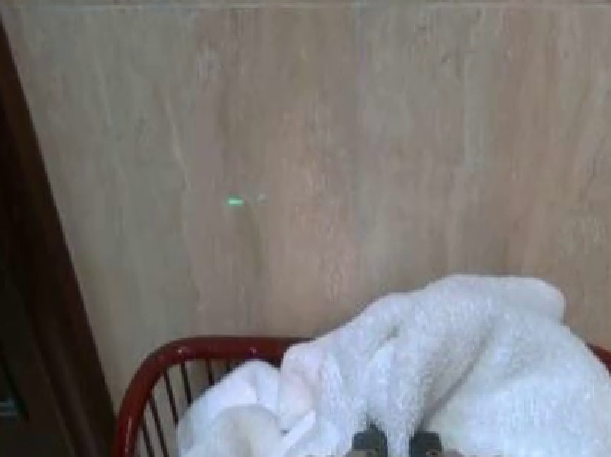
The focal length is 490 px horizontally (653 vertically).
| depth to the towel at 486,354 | 20 cm |
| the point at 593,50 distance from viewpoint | 33 cm |
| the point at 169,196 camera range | 41 cm |
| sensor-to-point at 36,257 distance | 42 cm |
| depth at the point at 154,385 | 42 cm |
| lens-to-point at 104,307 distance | 46 cm |
